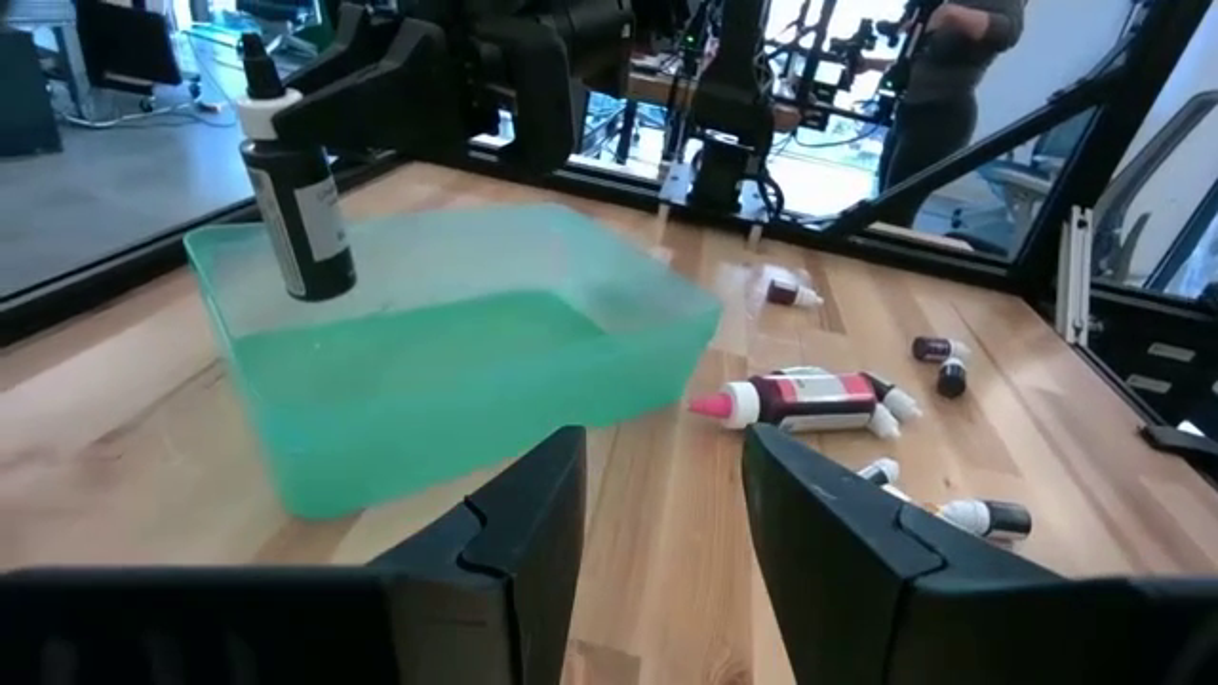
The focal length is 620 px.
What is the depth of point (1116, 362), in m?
0.71
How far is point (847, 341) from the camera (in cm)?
51.5
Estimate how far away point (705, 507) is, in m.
0.32
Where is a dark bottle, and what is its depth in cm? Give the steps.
Location: (290, 170)
Endpoints: (251, 178), (325, 153)
Apparent span = sqrt((325 - 251)^2 + (178 - 153)^2) = 78 px
True span: about 3.3 cm
Distance from the camera = focal length * true span / apparent span = 620 * 3.3 / 78 = 26.2 cm
